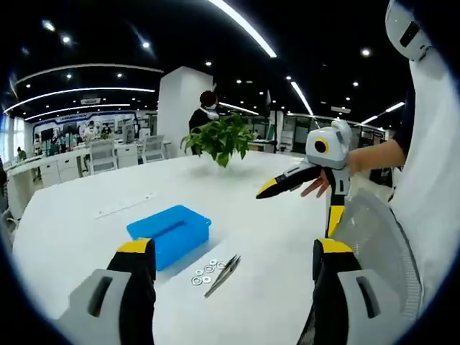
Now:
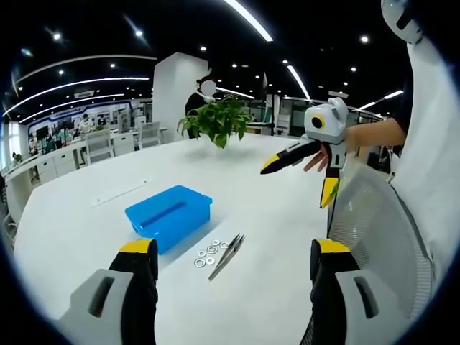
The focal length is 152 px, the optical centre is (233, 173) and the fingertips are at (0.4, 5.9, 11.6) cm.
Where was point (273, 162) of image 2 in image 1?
[270, 187]
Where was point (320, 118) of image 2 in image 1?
[323, 141]
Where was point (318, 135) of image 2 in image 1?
[321, 160]
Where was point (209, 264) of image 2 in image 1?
[205, 282]
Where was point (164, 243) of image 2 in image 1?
[164, 260]
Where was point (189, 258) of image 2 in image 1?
[186, 276]
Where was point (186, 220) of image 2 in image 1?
[185, 239]
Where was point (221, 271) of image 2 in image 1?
[217, 289]
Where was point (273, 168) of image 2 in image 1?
[270, 193]
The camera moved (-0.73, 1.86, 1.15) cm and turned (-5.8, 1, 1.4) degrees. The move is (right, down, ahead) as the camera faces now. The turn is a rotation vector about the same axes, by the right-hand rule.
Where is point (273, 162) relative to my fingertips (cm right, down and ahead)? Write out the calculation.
In image 1: (270, 187)
Lens distortion: small
Corrected for the turn = (270, 187) rotated by (5.8, -1, -1.4) degrees = (267, 171)
Parallax in y = 171 − 162 = 9 px, too small to triangulate
Depth by eye ≈ 28.7 cm
Right of the camera ≈ 7.8 cm
Down from the camera ≈ -2.0 cm
From the fingertips = (right, down, depth) − fingertips = (7.8, -2.0, 28.7) − (0.4, 5.9, 11.6) = (7.4, -7.9, 17.1) cm
Between the fingers? no
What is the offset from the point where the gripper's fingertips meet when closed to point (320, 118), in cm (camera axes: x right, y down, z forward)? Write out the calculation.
In image 1: (323, 141)
Lens distortion: too large to triangulate
Depth by eye ≈ 21.9 cm
Right of the camera ≈ 15.0 cm
Down from the camera ≈ -9.5 cm
From the fingertips = (right, down, depth) − fingertips = (15.0, -9.5, 21.9) − (0.4, 5.9, 11.6) = (14.6, -15.4, 10.3) cm
Between the fingers? no
